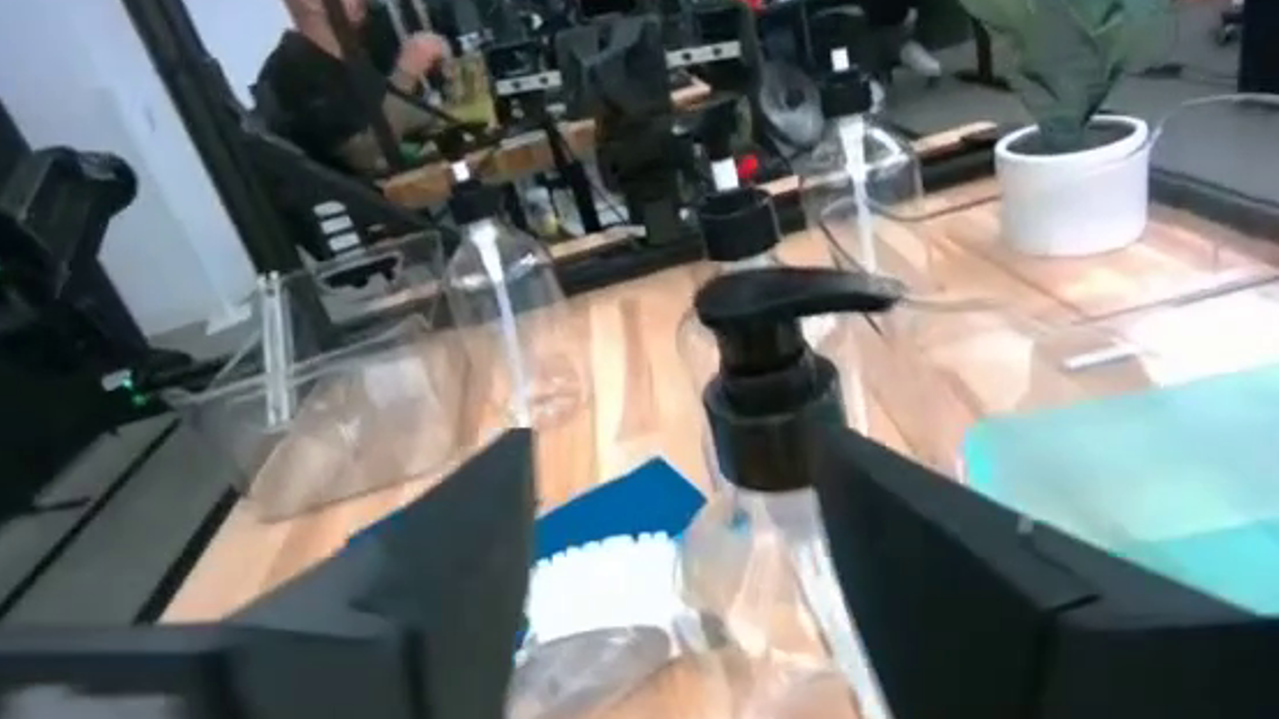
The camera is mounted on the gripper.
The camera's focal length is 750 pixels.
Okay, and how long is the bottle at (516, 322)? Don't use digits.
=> Nineteen centimetres
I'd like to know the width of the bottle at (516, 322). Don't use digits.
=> Seven centimetres
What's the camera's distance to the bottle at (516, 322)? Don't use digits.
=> Fifty centimetres
